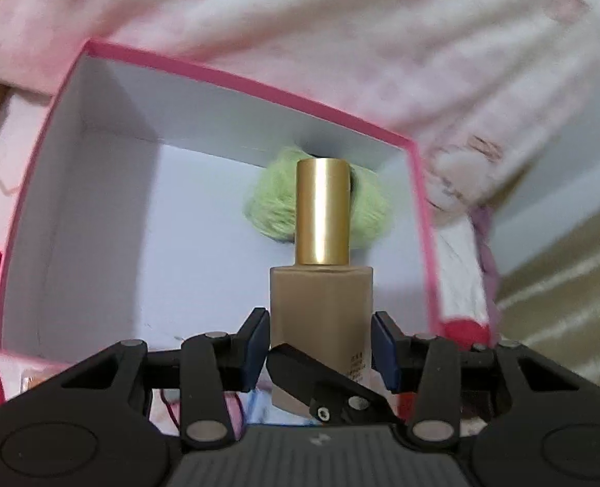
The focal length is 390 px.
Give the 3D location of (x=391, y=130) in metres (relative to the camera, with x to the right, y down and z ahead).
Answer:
(0.076, -0.095, 0.308)

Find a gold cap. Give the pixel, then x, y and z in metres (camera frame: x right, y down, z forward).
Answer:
(323, 213), at (0.010, -0.013, 0.164)

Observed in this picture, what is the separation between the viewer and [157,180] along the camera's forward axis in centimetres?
31.0

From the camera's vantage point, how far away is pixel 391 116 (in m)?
0.315

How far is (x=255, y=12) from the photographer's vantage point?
0.773 ft

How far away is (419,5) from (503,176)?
22.8 centimetres

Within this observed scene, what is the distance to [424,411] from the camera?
65 mm

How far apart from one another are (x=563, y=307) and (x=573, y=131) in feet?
1.159

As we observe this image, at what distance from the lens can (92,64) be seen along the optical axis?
22.0 cm

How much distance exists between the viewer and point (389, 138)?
316 millimetres

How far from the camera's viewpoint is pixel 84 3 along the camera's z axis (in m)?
0.193

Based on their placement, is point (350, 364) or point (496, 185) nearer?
point (350, 364)

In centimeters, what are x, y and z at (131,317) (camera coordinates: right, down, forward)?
(-12.6, 5.6, 26.8)

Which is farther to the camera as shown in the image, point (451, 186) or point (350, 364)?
point (451, 186)

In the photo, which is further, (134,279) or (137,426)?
(134,279)

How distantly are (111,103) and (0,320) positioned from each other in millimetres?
190

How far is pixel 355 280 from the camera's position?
0.511 ft

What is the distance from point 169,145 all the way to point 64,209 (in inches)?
4.32
